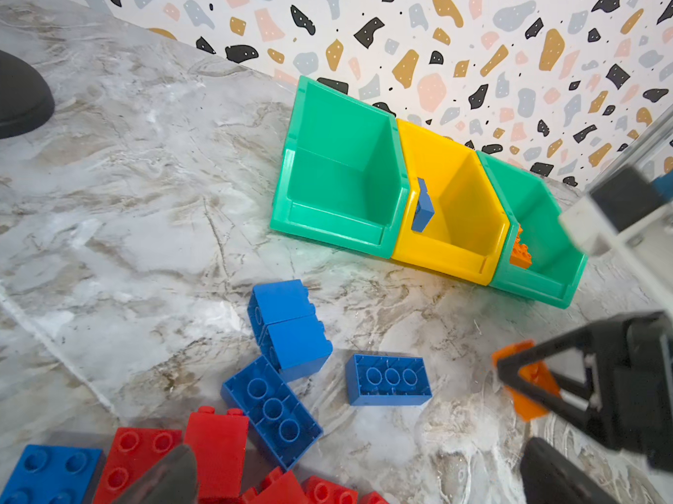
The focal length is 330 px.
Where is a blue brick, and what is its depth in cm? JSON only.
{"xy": [257, 391], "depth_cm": 21.3}
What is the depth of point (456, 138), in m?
0.67
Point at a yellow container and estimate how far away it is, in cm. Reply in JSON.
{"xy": [476, 213], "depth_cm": 39.7}
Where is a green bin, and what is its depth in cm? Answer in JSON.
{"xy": [342, 193], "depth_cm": 39.8}
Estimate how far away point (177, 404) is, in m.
0.20
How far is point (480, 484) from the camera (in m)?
0.25
